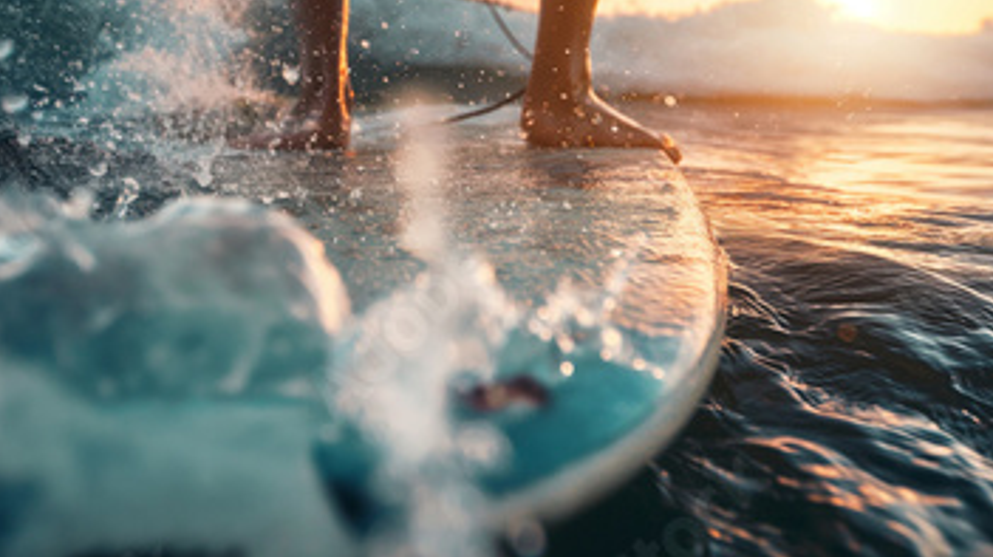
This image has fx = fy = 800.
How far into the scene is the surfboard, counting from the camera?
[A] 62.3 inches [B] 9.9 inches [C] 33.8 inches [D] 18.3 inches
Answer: [C] 33.8 inches
